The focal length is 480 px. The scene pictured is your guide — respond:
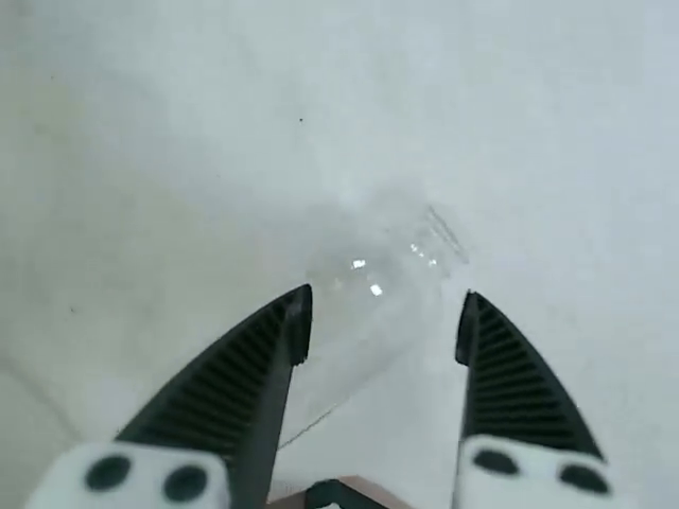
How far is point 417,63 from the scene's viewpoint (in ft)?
0.470

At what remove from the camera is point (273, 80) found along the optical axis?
14.9 cm

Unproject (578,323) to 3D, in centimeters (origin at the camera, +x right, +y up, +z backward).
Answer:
(8.3, -2.5, -17.4)

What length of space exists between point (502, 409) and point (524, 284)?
88 mm

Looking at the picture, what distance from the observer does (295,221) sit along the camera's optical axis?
0.543 ft

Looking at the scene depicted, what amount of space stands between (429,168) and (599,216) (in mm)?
59

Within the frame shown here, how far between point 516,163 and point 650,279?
0.214 ft

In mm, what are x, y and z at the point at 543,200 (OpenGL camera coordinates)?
(64, 18, -157)

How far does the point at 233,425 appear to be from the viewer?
8.9 cm

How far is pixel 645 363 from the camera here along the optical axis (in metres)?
0.181

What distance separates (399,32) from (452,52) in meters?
0.017

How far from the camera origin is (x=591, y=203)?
15.6 cm

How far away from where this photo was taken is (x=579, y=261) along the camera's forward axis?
0.539 feet

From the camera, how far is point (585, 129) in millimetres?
148

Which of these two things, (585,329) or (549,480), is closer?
(549,480)

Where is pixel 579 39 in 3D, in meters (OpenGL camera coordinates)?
(0.067, 0.063, -0.140)

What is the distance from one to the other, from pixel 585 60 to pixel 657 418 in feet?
0.467

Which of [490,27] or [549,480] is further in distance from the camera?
[490,27]

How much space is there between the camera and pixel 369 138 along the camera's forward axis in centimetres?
15.1
